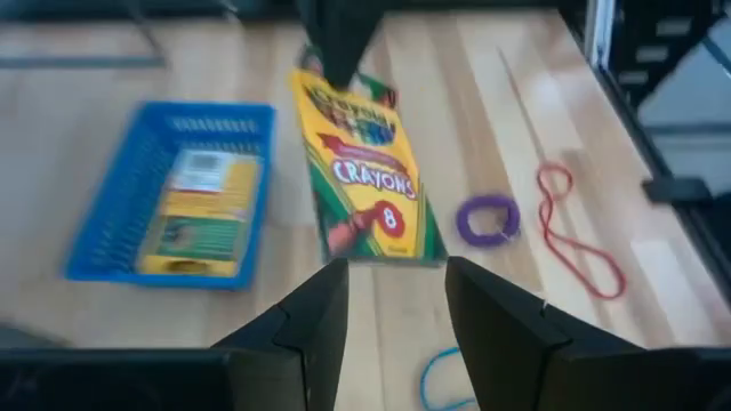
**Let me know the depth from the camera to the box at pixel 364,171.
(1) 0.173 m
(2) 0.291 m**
1

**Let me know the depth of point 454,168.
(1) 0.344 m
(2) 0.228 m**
1

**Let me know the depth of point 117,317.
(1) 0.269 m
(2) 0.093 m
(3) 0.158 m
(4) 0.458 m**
1

